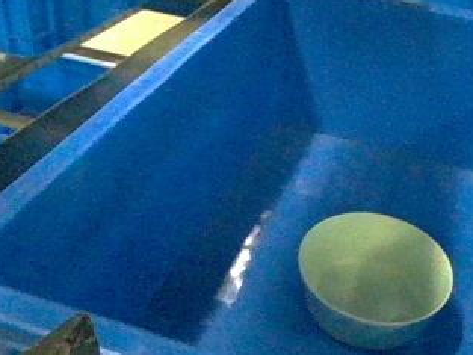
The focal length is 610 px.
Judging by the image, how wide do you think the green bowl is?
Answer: 4.7 inches
